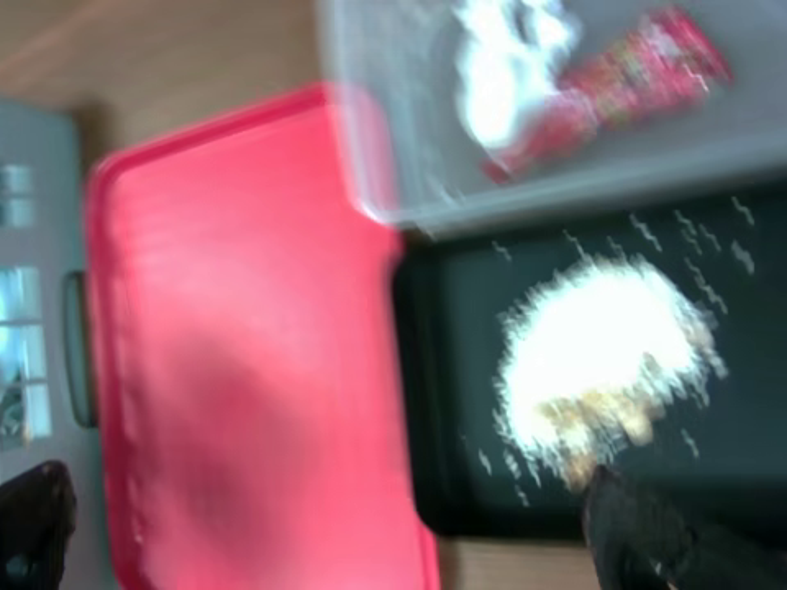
### Does the TCP fall short of the black tray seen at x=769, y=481 after 0.28 m along its heading? Write 1 for yes and 0 for no.
0

### How much left-right adjustment before the fingers are lined up with the black tray? Answer in metres. Tell me briefly.
0.233 m right, roughly.

